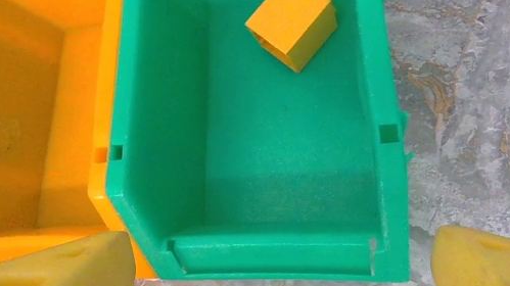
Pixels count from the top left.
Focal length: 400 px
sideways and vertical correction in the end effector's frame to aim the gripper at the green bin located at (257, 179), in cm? The sideways and vertical offset from the gripper's axis to the green bin located at (257, 179) is 1.3 centimeters to the left and 6.8 centimeters down.
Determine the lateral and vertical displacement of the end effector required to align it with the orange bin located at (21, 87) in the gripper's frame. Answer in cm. To line the gripper up with the orange bin located at (21, 87) in its own frame, it should move 16.7 centimeters to the left and 3.2 centimeters down.
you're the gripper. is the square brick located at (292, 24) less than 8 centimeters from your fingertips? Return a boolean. false
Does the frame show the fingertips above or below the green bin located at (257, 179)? The fingertips appear below the green bin located at (257, 179) in the frame.
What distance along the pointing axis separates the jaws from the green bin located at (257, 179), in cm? 11.8 centimeters forward.
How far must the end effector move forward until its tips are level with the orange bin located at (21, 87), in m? 0.167 meters more.
